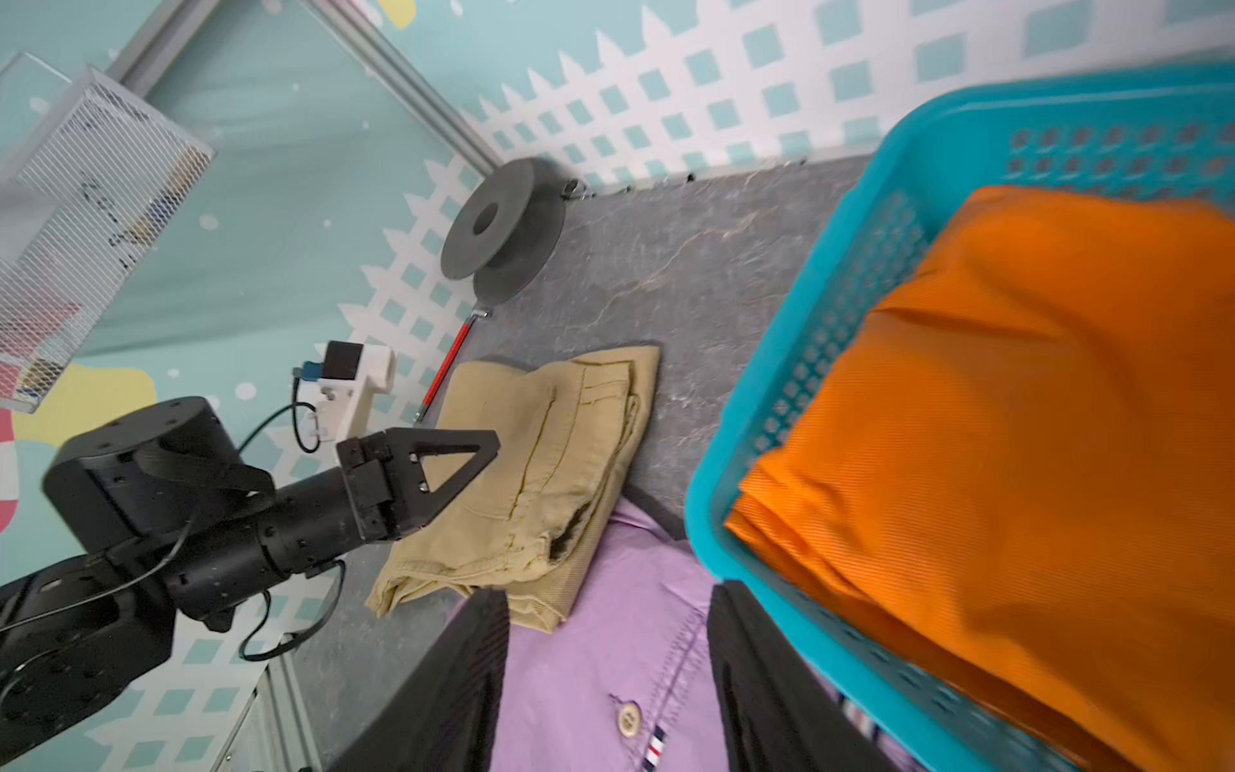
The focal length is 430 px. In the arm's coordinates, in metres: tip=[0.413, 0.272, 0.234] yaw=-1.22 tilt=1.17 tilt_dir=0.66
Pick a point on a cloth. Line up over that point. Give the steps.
Cloth: at (992, 496)
Spot straight below the gripper: (838, 673)
Offset right in the picture ≈ 0.089 m
Offset up in the picture ≈ 0.047 m
Picture right, in the arm's axes = (cos(yaw), sin(yaw)) = (cos(-1.22), sin(-1.22)) = (0.344, -0.939)
Picture up, in the arm's axes = (-sin(yaw), cos(yaw)) = (0.939, 0.344)
Move = offset right × picture right + offset up × picture up = 0.089 × (0.344, -0.939) + 0.047 × (0.939, 0.344) = (0.075, -0.067) m
Goal = tip + move = (0.413, 0.272) + (0.075, -0.067) = (0.488, 0.205) m
Length of the move = √(0.075² + (-0.067)²) = 0.101 m
Already lined up (within 0.02 m)? 0.101 ≥ 0.02, so no
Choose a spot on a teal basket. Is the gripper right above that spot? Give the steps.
Teal basket: at (1116, 135)
Spot straight below the gripper: (838, 673)
Offset right in the picture ≈ 0.189 m
Offset up in the picture ≈ 0.184 m
Picture right, in the arm's axes = (cos(yaw), sin(yaw)) = (cos(-1.22), sin(-1.22)) = (0.344, -0.939)
Picture up, in the arm's axes = (-sin(yaw), cos(yaw)) = (0.939, 0.344)
Move = offset right × picture right + offset up × picture up = 0.189 × (0.344, -0.939) + 0.184 × (0.939, 0.344) = (0.238, -0.114) m
Goal = tip + move = (0.413, 0.272) + (0.238, -0.114) = (0.651, 0.158) m
Length of the move = √(0.238² + (-0.114)²) = 0.264 m
Lined up (within 0.02 m)? 0.264 ≥ 0.02, so no
